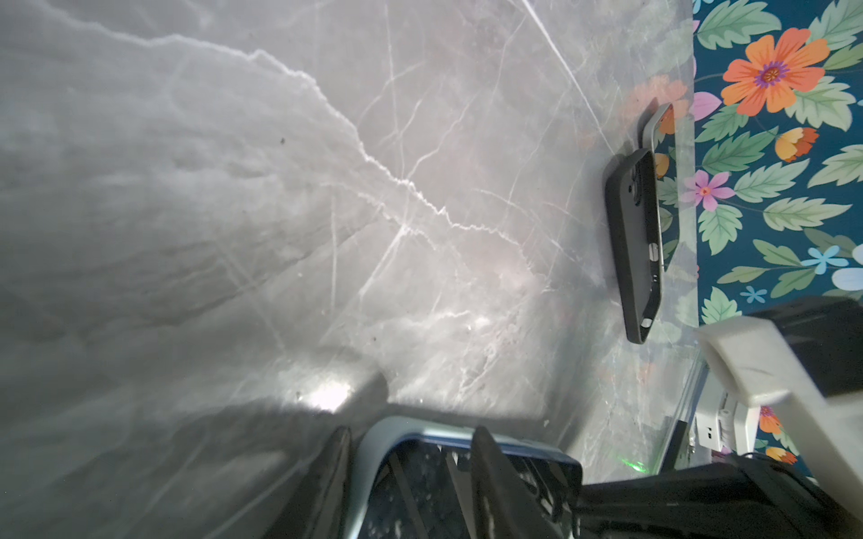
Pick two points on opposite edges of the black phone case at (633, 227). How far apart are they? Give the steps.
Real size ≈ 15.8 cm
Edge pixels: (627, 157), (644, 342)
Apparent size = √((644 - 627)² + (342 - 157)²) = 186 px
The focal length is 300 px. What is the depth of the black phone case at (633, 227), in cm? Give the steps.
Depth = focal length · real size / apparent size = 300 · 15.8 / 186 = 25.5 cm
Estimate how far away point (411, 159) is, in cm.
11.0
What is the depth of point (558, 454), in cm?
16.2
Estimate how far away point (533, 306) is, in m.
0.168
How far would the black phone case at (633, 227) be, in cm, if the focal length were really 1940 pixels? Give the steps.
Depth = focal length · real size / apparent size = 1940 · 15.8 / 186 = 164.8 cm
